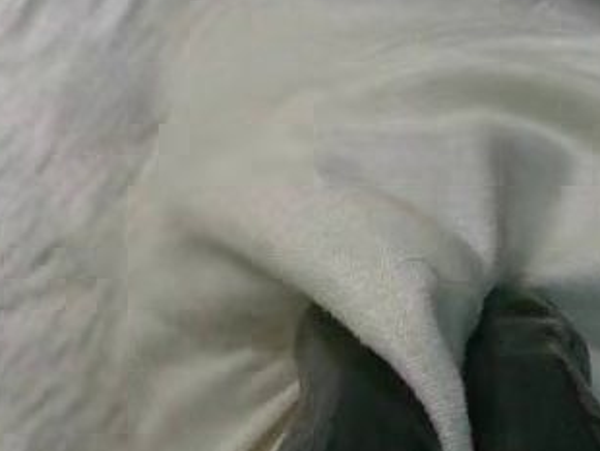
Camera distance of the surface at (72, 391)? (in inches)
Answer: 17.6in.
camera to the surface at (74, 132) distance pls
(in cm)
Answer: 58.3cm.
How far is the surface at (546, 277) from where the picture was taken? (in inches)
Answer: 3.6in.
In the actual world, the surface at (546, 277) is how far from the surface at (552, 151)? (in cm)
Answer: 2.3cm.
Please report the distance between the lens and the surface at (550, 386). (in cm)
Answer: 6.6cm.
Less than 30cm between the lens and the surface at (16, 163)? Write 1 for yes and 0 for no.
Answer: 0
